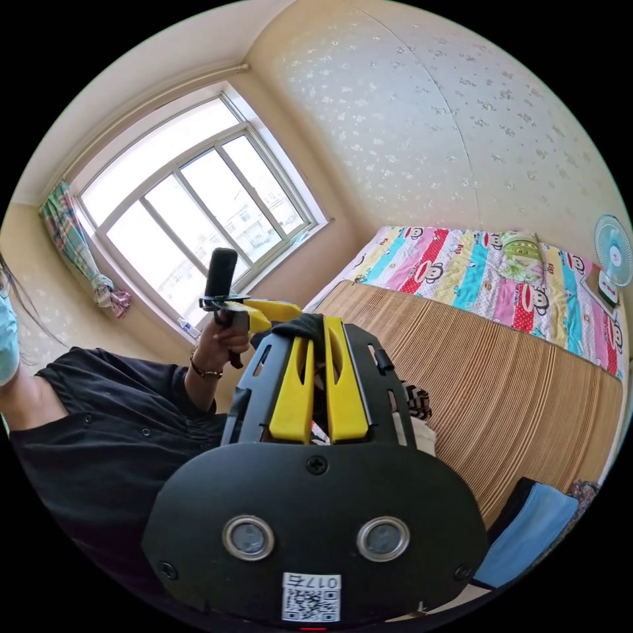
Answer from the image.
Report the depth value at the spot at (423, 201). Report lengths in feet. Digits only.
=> 3.9
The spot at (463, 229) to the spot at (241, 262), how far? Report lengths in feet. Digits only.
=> 6.7
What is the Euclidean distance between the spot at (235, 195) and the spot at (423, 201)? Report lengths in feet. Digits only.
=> 5.7
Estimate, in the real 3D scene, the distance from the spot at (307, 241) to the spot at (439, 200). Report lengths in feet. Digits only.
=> 4.3
